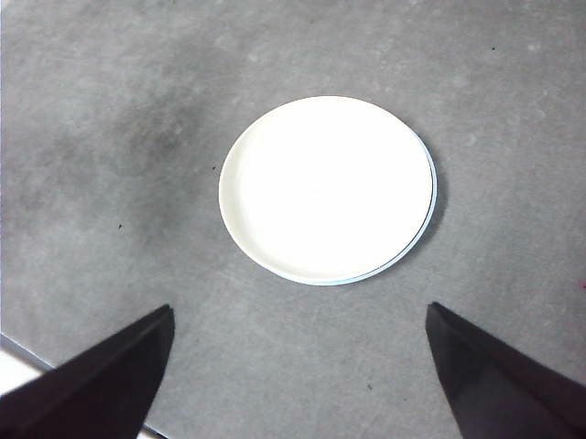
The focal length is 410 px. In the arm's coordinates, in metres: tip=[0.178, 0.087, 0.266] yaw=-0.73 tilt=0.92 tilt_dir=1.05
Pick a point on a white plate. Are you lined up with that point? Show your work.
White plate: at (328, 183)
Where the gripper would land if lowered vertically: (380, 406)
Offset right in the picture: about -0.032 m
Offset up in the picture: about 0.208 m
Picture right, in the arm's axes = (cos(yaw), sin(yaw)) = (cos(-0.73), sin(-0.73)) = (0.745, -0.667)
Picture up, in the arm's axes = (-sin(yaw), cos(yaw)) = (0.667, 0.745)
Move = offset right * picture right + offset up * picture up = -0.032 * (0.745, -0.667) + 0.208 * (0.667, 0.745) = (0.115, 0.176) m
New position = tip + move = (0.178, 0.087) + (0.115, 0.176) = (0.293, 0.263) m
Length of the move = sqrt(0.115^2 + 0.176^2) = 0.210 m
Lined up (within 0.02 m)? 0.210 >= 0.02, so no
